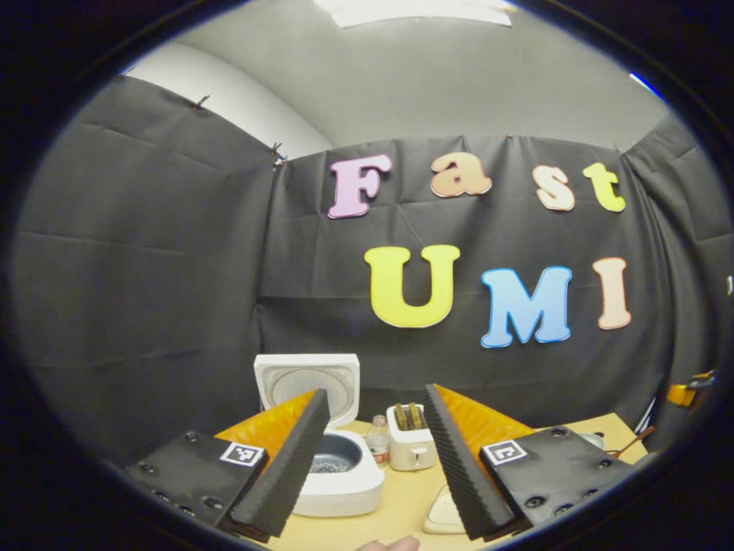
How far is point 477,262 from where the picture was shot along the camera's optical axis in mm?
847

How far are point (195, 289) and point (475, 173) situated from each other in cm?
128.0

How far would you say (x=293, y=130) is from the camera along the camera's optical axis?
2.105 meters

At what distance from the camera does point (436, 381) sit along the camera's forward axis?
2.742 ft

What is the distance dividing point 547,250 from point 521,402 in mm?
696

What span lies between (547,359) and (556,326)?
15.0 cm

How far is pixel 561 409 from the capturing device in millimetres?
624

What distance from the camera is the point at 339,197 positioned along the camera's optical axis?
1.119m

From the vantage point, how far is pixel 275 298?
108.9cm

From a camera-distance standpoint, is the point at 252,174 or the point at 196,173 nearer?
the point at 196,173

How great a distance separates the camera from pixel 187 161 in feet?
2.298

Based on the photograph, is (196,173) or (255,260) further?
(255,260)

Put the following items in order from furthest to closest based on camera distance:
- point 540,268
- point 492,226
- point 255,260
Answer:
point 255,260 > point 492,226 > point 540,268

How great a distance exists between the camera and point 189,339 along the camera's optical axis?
72.8 centimetres

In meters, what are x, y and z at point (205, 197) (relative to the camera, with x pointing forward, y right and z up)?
(0.833, -0.697, 0.379)

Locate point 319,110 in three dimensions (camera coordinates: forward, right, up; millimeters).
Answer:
(2172, -565, 2153)

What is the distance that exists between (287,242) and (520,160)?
3.919 feet
